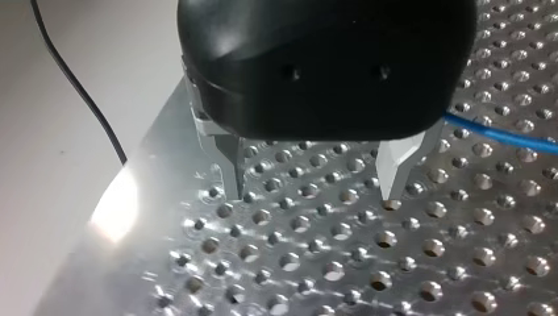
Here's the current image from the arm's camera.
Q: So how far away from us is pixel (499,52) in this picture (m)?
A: 0.245 meters, roughly.
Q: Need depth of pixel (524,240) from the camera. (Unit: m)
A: Estimated at 0.172 meters.
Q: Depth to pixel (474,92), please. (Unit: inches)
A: It's 9.0 inches away.
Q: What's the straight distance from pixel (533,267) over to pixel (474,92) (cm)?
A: Approximately 10.5 centimeters.
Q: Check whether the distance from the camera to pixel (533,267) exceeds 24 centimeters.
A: Nope
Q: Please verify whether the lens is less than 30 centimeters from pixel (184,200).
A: Yep
